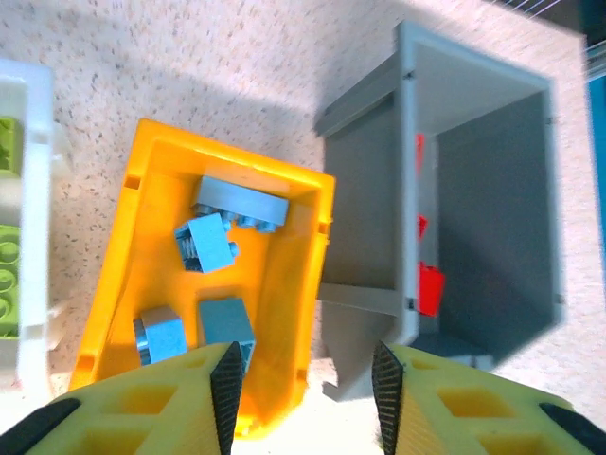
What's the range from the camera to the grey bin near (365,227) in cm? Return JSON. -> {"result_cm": 25.4}
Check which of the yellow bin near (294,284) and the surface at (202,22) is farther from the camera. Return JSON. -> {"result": "surface at (202,22)"}
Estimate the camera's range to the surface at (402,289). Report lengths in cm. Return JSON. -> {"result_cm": 20.7}
